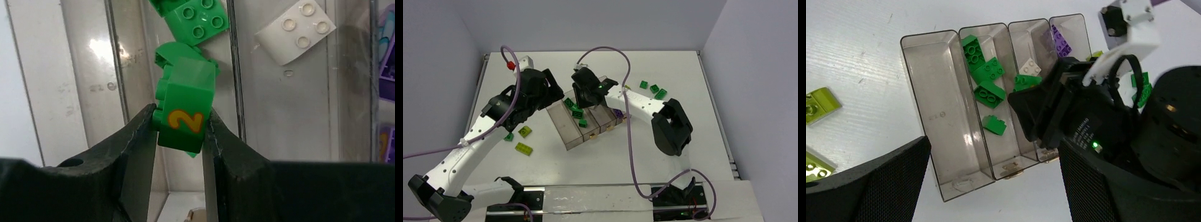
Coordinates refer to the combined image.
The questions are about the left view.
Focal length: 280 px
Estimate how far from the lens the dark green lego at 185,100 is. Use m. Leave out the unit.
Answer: 0.121
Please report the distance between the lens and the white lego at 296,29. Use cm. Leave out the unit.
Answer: 20.2
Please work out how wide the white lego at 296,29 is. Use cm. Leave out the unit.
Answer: 3.1
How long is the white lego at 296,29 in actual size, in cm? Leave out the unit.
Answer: 4.7
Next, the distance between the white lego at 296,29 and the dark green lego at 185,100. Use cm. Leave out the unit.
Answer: 12.1
